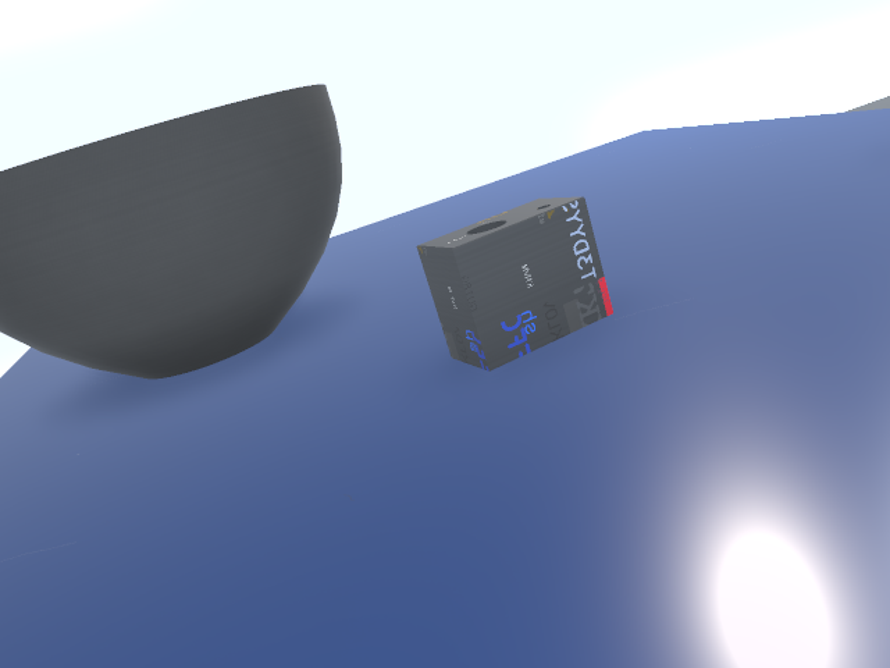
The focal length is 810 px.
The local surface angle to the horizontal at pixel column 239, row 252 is 63 deg.
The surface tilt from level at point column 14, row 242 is 82 deg.
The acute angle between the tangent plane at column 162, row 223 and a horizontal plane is 73 deg.
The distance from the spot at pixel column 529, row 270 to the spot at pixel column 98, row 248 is 7.7 inches.
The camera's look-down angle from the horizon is 16 deg.
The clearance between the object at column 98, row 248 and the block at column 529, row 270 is 4.3 inches.
